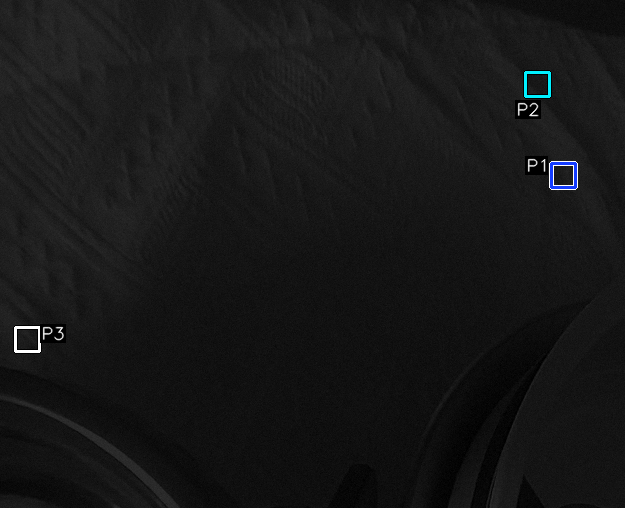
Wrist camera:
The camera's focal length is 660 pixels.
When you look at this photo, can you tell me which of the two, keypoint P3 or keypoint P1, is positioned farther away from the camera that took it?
keypoint P1

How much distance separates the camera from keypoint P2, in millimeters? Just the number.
300

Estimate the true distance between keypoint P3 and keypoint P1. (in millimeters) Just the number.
231

